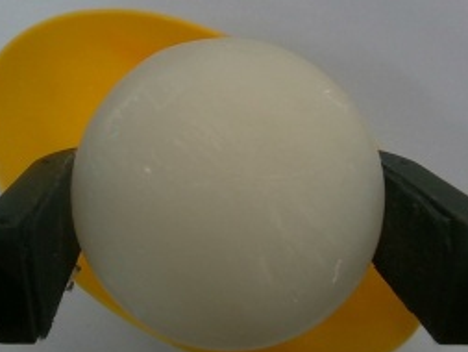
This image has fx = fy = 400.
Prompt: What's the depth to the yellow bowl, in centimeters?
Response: 12.3

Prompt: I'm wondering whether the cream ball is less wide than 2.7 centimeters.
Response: No.

